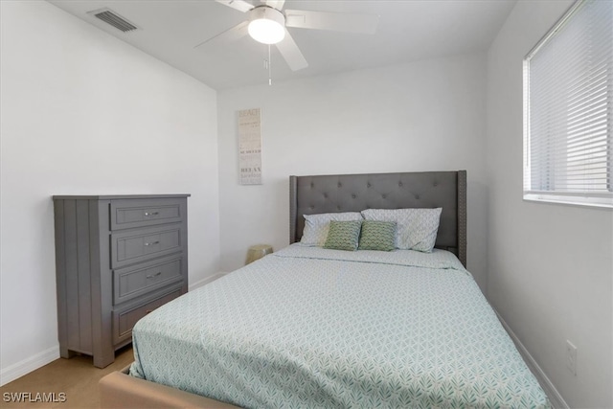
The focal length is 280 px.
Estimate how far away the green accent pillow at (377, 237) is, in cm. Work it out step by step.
Opposite edges: (359, 236), (396, 236)
Physical span ~ 31.7 cm
Apparent span = 396 - 359 = 37 px
Depth = focal length * physical span / apparent span = 280 * 31.7 / 37 = 239.9 cm
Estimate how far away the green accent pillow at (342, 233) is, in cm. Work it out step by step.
Opposite edges: (326, 235), (360, 235)
Physical span ~ 30.1 cm
Apparent span = 360 - 326 = 34 px
Depth = focal length * physical span / apparent span = 280 * 30.1 / 34 = 247.9 cm
